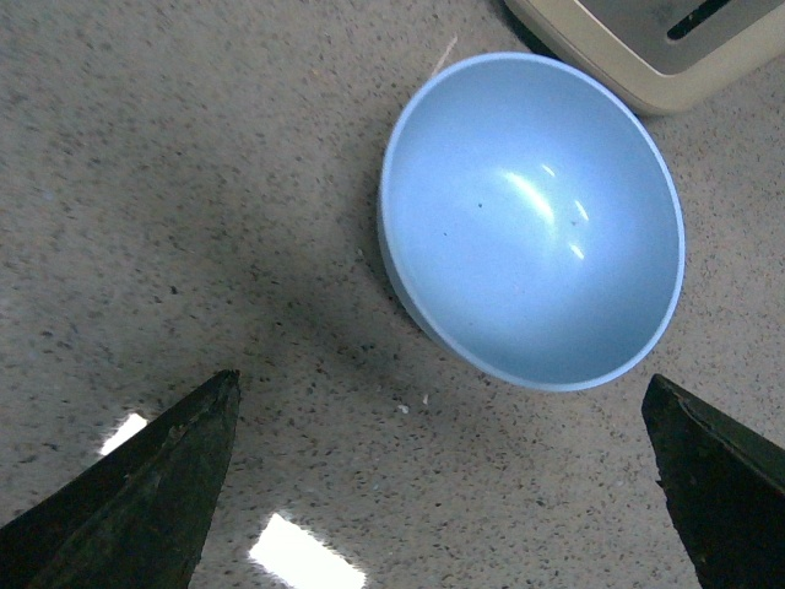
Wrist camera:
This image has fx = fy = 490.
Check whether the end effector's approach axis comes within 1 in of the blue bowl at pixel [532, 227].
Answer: Nope
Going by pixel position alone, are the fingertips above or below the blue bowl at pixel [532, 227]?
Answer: Below
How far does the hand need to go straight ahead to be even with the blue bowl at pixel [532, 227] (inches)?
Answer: 5.9 in
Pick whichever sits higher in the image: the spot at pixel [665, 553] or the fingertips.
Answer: The fingertips
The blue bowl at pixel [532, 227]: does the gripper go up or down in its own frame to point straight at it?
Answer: Down
